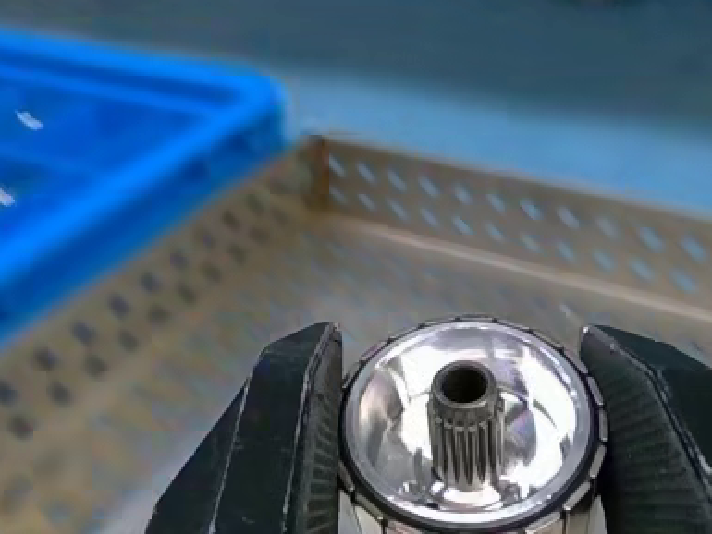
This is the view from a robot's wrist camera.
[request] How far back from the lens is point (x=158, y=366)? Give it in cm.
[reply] It's roughly 24.8 cm from the lens.
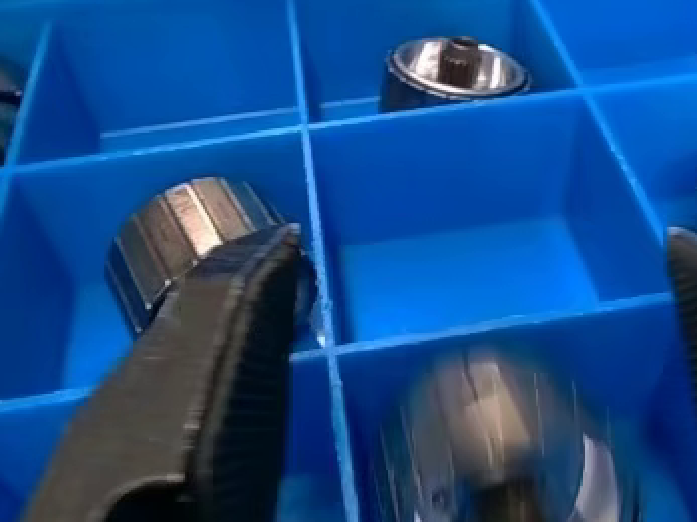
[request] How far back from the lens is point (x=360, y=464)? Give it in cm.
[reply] It's roughly 13.0 cm from the lens.
